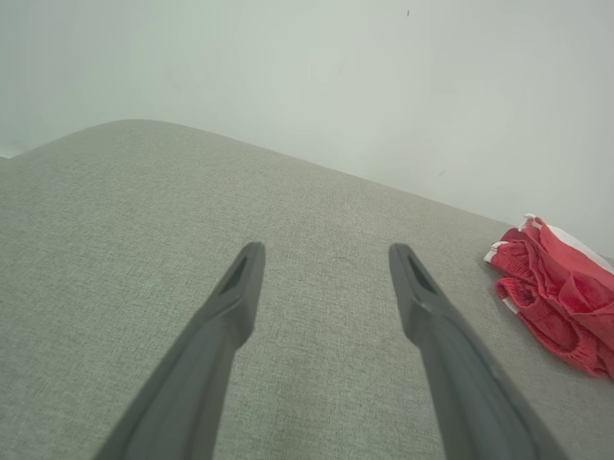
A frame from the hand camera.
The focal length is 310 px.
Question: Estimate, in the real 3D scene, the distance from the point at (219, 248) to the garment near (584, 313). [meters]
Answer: About 0.297 meters.

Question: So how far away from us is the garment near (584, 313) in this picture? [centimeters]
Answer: 22.5 centimeters from the camera.

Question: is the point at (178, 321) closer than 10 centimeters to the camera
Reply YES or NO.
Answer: NO

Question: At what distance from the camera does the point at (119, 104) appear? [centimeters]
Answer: It's about 66.4 centimeters away.

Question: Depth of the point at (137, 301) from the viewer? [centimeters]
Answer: I'd estimate 20.5 centimeters.

